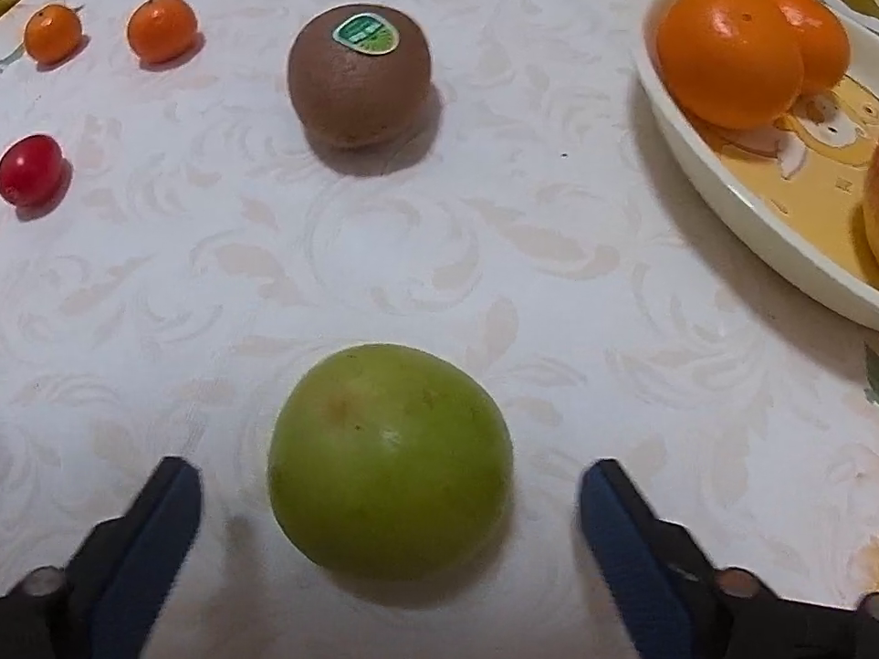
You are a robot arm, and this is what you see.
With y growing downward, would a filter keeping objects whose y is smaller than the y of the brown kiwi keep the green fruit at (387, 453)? No.
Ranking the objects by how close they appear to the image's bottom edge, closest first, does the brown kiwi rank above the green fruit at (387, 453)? No.
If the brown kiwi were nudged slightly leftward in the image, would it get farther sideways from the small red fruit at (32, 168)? No.
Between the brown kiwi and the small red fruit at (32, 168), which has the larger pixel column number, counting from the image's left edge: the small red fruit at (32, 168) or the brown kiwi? The brown kiwi.
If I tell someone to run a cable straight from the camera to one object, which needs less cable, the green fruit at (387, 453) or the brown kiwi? The green fruit.
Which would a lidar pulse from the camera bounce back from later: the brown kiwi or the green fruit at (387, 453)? The brown kiwi.
